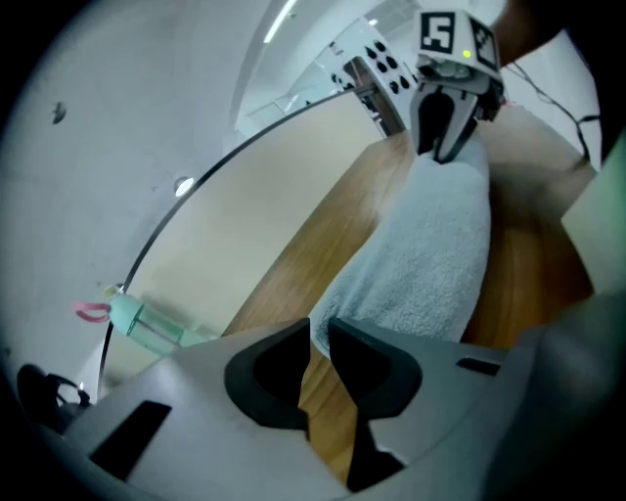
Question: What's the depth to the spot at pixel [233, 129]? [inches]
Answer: ~86.5 inches

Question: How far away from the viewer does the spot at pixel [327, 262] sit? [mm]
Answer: ~243 millimeters

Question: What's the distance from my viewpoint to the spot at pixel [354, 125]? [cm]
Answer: ~50.8 centimeters

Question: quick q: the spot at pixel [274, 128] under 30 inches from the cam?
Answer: yep

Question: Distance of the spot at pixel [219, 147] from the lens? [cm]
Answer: ~268.9 centimeters

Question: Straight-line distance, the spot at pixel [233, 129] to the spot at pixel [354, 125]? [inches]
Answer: ~120.4 inches

